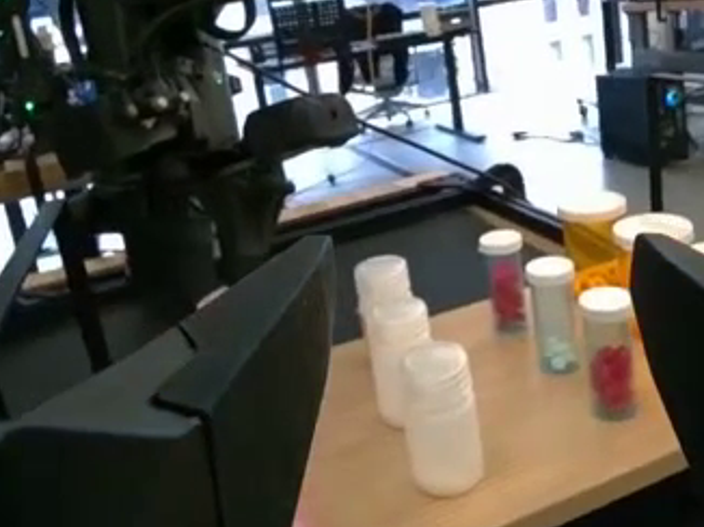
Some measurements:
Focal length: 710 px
Gripper needs to go left or right to reach the white cap at <502, 242>?

Right.

Robot, how far are your fingertips from the white-capped bottle at <443, 439>? (Unit: inches)

9.7 inches.

In the direction the fingers point, how far is the white cap at <502, 242> ahead of the jaws? (Unit: inches)

12.2 inches.

